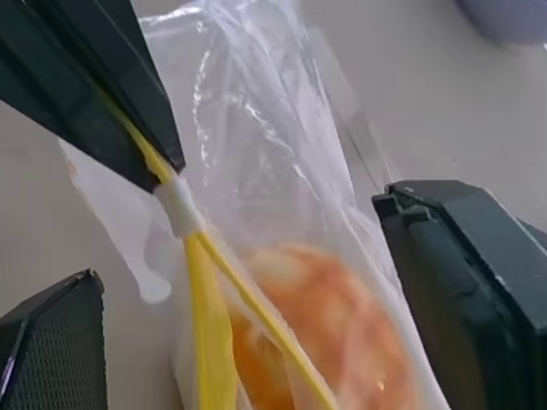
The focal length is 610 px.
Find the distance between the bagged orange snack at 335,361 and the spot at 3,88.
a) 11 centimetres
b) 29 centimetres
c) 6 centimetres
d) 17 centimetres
a)

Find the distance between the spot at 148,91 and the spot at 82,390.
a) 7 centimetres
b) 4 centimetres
a)

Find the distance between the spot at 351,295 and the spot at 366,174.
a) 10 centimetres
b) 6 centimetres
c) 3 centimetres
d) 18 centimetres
d)

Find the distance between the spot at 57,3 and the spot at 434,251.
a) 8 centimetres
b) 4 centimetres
a)

